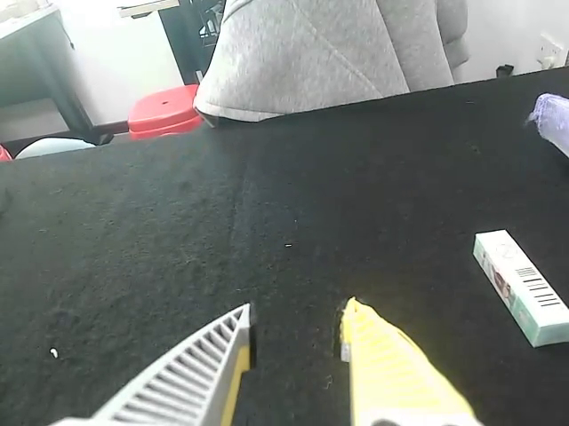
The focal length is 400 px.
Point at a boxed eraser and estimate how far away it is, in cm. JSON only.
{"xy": [520, 285], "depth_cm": 19.3}
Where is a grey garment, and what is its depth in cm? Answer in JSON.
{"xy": [328, 53], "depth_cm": 37.0}
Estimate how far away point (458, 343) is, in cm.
19.4
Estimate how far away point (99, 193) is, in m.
0.335
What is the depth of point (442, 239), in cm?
24.1
